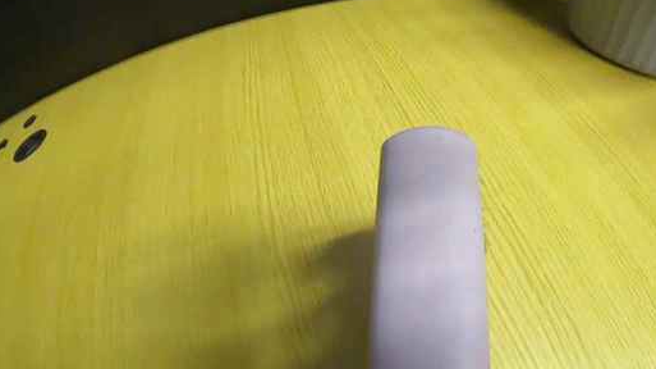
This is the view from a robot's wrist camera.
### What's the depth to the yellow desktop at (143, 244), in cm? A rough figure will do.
26 cm

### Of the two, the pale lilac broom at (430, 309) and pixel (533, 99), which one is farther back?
pixel (533, 99)

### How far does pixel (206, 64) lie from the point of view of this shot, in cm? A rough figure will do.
41 cm

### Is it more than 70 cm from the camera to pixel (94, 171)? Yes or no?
no

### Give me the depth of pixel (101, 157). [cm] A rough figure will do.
33 cm

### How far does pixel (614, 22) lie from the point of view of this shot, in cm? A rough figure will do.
32 cm

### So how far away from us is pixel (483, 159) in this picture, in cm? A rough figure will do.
27 cm

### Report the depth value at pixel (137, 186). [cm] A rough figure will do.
29 cm

